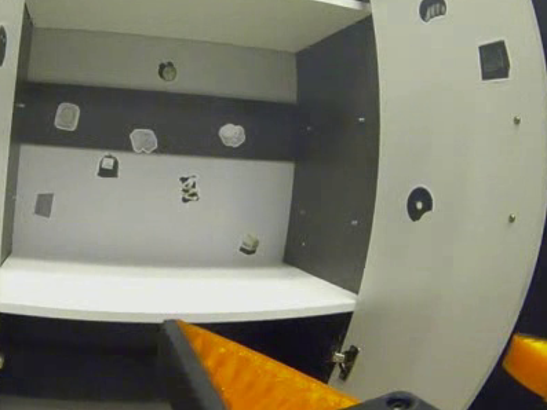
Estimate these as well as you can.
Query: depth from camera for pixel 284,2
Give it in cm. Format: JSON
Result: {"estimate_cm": 55}
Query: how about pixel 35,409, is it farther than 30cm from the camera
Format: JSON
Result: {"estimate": true}
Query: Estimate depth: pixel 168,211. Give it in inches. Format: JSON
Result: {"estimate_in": 28}
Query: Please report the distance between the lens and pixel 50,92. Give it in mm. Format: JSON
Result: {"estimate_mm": 601}
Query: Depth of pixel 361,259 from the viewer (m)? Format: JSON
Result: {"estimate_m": 0.60}
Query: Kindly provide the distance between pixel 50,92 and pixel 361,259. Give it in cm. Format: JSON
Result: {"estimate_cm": 55}
